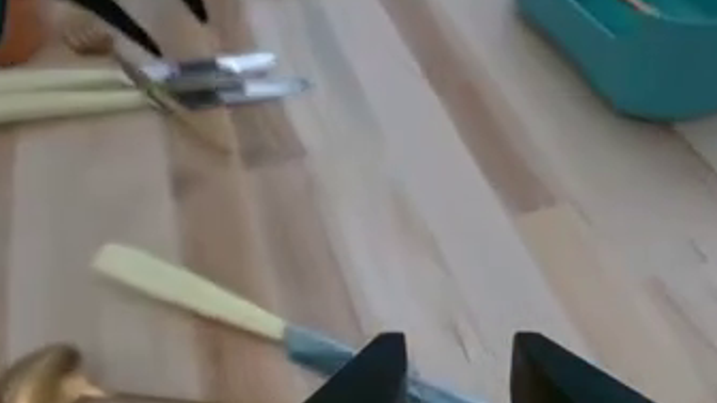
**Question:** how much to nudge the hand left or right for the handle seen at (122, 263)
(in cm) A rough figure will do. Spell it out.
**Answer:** left fifteen centimetres

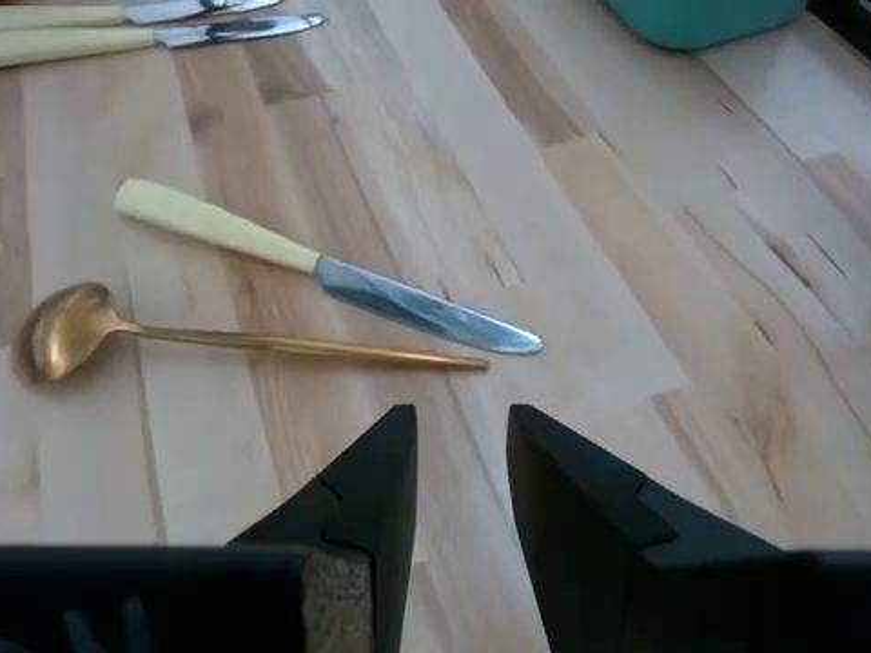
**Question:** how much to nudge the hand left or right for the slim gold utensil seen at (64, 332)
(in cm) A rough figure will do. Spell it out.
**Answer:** left sixteen centimetres

